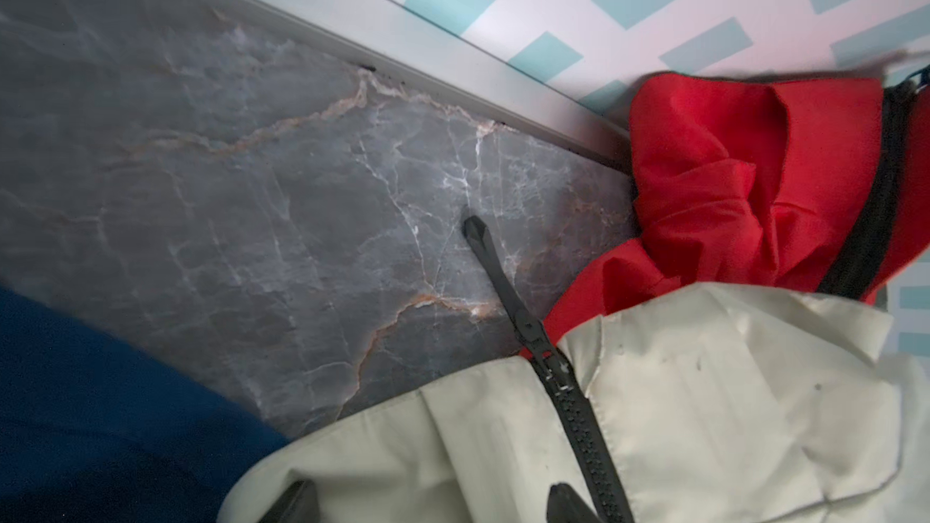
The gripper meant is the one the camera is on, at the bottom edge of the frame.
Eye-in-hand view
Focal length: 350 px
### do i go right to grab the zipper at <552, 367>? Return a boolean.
true

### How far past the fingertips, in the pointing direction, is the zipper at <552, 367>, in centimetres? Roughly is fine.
4

